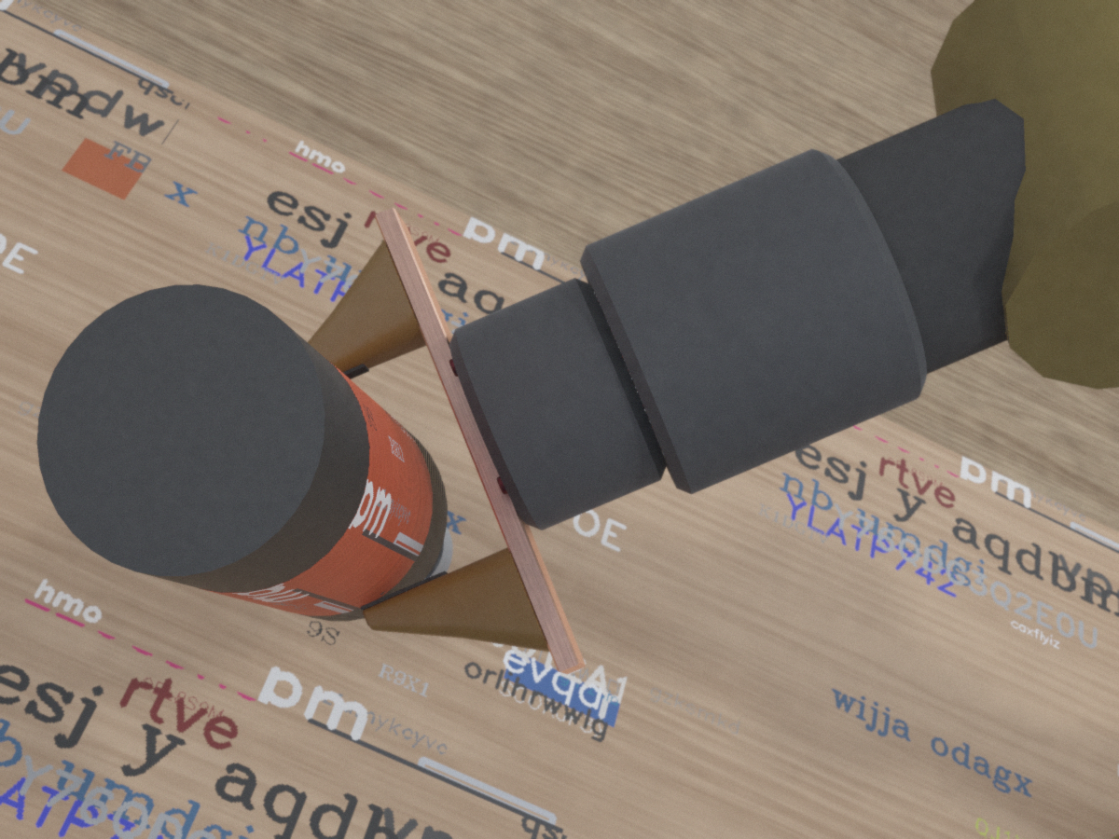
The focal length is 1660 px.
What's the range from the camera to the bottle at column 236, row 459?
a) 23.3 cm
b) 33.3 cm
b
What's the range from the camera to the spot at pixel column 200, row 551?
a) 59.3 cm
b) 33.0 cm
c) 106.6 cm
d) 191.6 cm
b
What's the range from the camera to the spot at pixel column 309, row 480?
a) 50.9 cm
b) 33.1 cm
b
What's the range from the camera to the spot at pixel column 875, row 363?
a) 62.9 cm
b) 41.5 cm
b
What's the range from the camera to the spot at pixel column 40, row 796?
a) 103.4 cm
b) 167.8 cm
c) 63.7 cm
c
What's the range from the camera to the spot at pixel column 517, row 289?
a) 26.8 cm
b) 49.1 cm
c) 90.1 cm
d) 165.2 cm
c
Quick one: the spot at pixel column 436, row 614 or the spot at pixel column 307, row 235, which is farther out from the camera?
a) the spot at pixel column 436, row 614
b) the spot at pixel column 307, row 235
b
